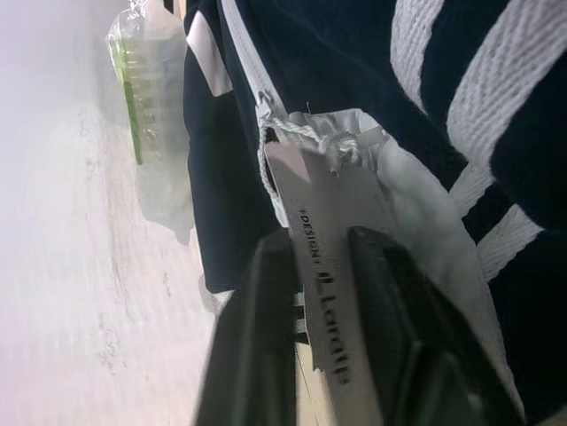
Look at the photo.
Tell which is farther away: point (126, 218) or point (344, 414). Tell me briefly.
Point (126, 218), by depth.
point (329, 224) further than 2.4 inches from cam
yes
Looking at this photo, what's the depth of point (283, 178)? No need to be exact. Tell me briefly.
Point (283, 178) sits about 4 inches away.
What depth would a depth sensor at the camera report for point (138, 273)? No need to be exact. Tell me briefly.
Around 20 inches.
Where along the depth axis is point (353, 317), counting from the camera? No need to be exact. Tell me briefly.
Roughly 3 inches.
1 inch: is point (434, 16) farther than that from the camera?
yes
